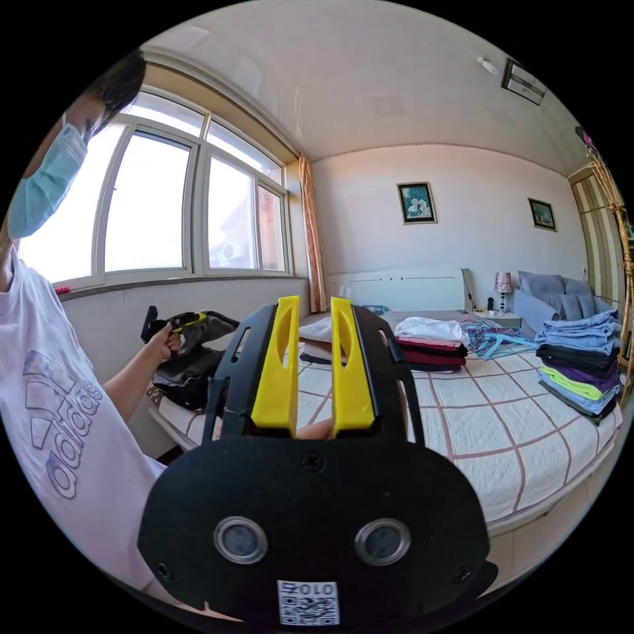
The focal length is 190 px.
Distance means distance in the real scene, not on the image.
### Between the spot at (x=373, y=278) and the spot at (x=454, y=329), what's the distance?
Approx. 2.01 metres

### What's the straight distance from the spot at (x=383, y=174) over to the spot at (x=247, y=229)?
Approx. 2.16 metres

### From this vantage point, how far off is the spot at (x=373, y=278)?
Approx. 2.56 metres

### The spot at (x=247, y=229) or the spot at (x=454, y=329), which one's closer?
The spot at (x=454, y=329)

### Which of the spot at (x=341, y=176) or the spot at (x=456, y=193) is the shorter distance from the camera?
The spot at (x=456, y=193)

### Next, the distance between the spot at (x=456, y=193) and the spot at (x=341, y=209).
Approx. 1.78 metres

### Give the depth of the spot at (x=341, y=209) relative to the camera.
Approx. 2.54 metres

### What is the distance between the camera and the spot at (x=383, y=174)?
Approx. 2.16 metres

